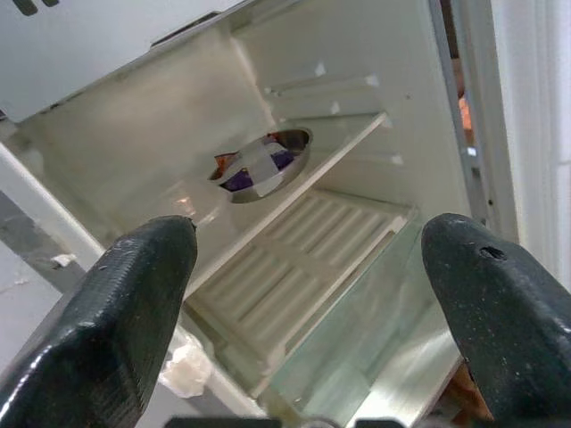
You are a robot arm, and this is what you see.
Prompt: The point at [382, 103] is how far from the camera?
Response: That's 512 mm.

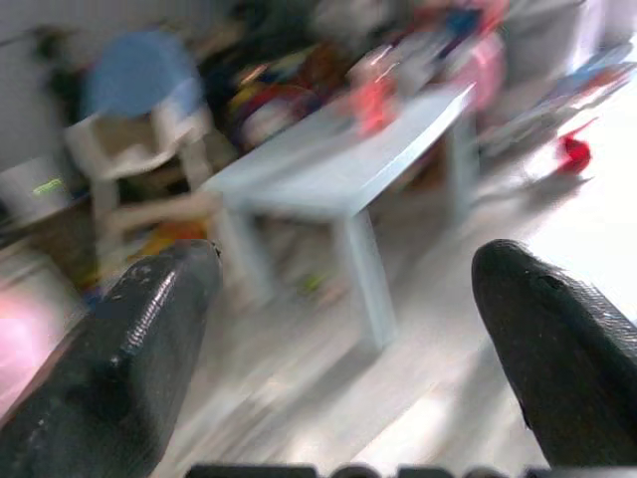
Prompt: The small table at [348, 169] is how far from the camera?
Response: That's 976 mm.

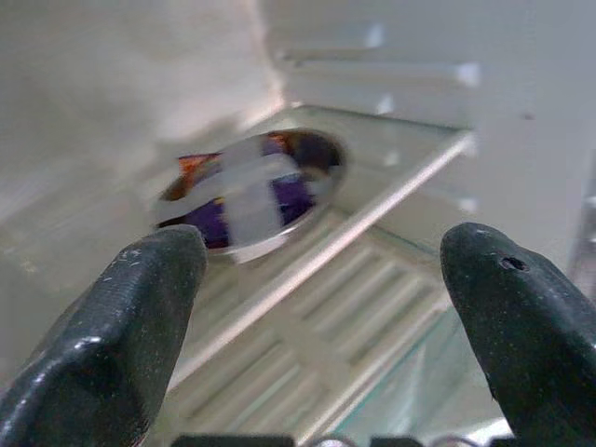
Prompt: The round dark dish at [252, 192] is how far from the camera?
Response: That's 278 mm.

